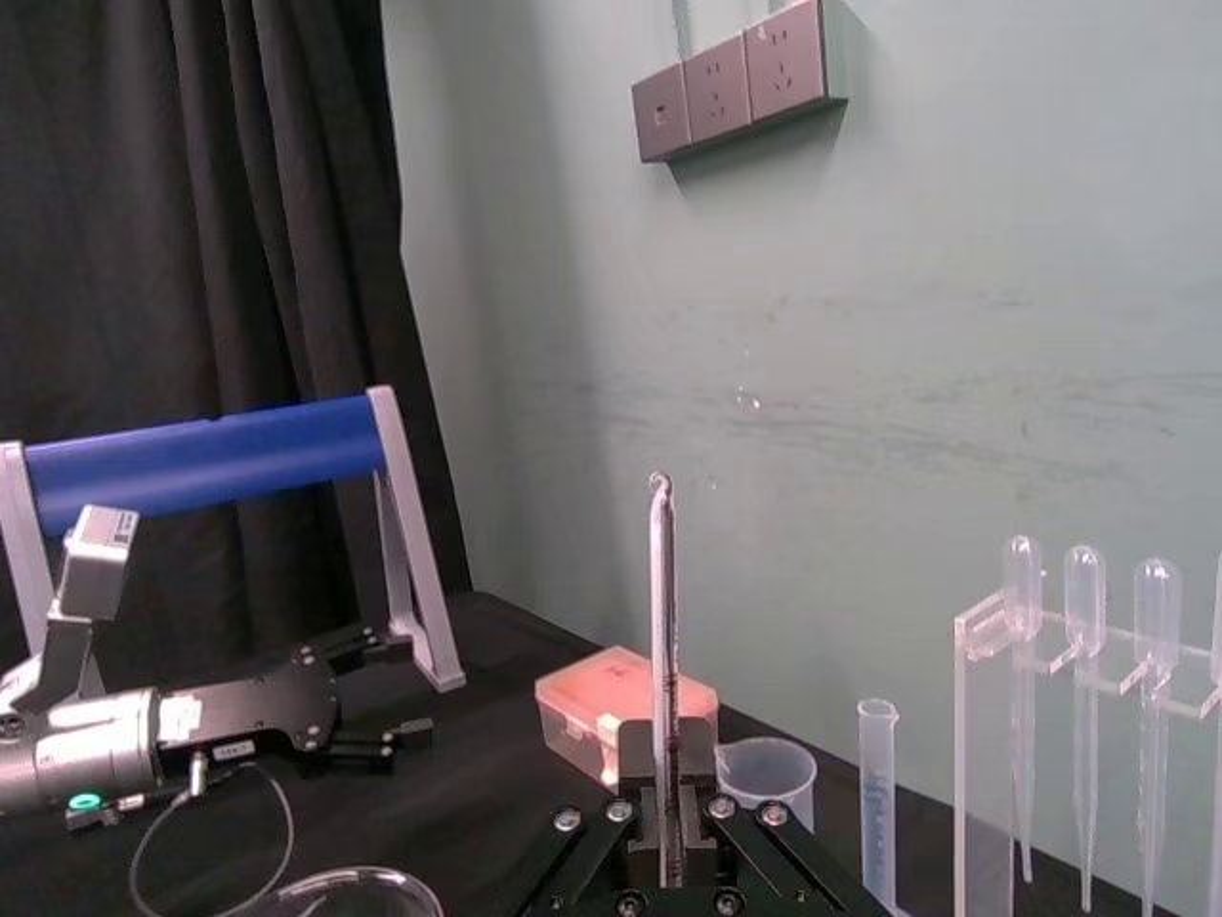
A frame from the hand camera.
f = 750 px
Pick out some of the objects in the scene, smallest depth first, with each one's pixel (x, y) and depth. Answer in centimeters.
clear plastic pipette: [1158, 597]; 25.8 cm
clear plastic pipette: [1083, 568]; 27.7 cm
clear acrylic rack: [1127, 654]; 27.8 cm
clear plastic pipette: [1022, 562]; 29.4 cm
plastic graduated cylinder: [986, 644]; 30.5 cm
clear plastic beaker: [755, 772]; 44.8 cm
pink plastic box: [583, 705]; 53.9 cm
wall power socket: [791, 65]; 69.0 cm
wall power socket: [716, 83]; 76.4 cm
black curtain: [199, 199]; 104.4 cm

